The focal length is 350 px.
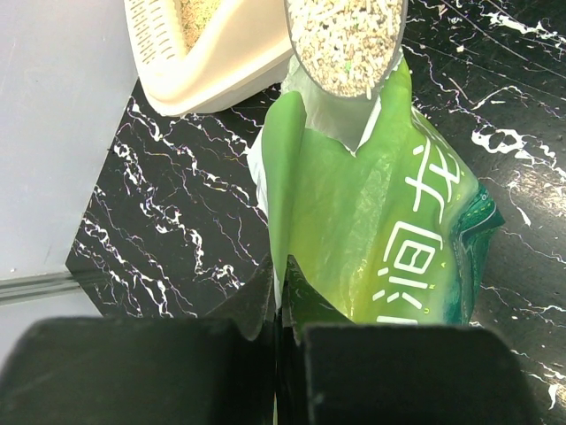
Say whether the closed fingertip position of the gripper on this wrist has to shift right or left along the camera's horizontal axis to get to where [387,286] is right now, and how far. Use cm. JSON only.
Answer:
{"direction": "right", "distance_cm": 5.8}

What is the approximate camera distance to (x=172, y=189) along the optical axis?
20.86 inches

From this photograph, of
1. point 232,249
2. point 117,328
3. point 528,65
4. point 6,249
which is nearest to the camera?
point 117,328

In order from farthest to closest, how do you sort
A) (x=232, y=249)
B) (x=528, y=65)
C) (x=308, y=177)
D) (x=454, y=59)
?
1. (x=232, y=249)
2. (x=454, y=59)
3. (x=528, y=65)
4. (x=308, y=177)

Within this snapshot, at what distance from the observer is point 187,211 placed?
0.513 meters

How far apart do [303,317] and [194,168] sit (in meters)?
0.458

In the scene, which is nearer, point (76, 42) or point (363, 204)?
point (363, 204)

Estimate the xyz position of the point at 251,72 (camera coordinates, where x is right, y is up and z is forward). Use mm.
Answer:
(-34, 150, 359)

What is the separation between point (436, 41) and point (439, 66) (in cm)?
2.7

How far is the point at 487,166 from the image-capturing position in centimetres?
32.1

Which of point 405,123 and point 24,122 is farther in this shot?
point 24,122

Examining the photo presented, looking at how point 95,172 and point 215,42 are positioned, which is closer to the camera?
point 215,42

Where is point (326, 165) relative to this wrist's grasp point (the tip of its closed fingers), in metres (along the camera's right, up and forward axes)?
(0.022, 0.044, 0.016)

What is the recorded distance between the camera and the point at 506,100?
1.033 ft

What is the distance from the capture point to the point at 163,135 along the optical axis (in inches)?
21.41

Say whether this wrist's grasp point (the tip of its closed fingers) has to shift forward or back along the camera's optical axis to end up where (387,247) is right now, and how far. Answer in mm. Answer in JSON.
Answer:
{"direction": "forward", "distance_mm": 32}

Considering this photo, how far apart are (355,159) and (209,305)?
381 mm

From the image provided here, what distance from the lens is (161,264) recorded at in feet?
1.774

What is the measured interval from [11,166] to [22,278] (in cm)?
22.7

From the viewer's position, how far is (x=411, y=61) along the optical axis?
1.171ft

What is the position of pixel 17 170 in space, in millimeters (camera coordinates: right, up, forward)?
(-410, 70, 523)

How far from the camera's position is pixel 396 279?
0.616ft

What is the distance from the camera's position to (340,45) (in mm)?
154

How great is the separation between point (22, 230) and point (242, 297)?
25.72 inches

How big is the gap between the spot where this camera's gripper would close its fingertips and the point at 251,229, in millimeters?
308

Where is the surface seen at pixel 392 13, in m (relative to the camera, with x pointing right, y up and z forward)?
(0.044, 0.083, 0.140)
